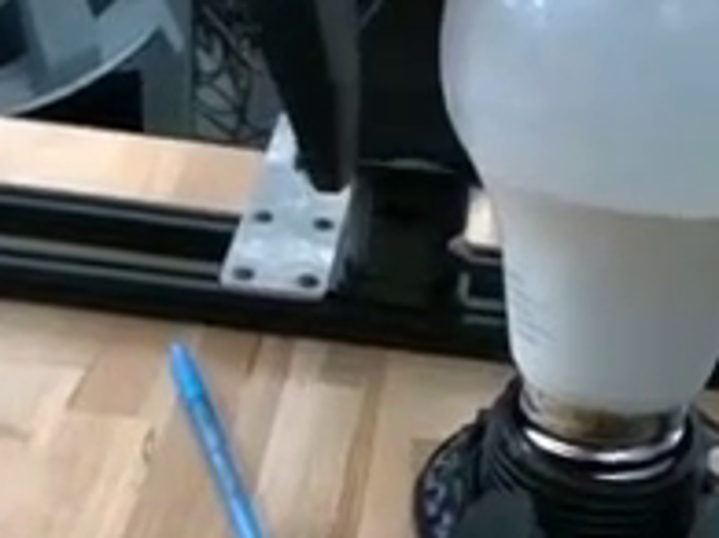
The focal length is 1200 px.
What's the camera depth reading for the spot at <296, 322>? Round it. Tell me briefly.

Close to 23 in.

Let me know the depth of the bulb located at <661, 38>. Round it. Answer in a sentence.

It's 6 in away.

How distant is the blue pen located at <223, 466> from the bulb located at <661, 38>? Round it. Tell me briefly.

Roughly 15 in in a straight line.

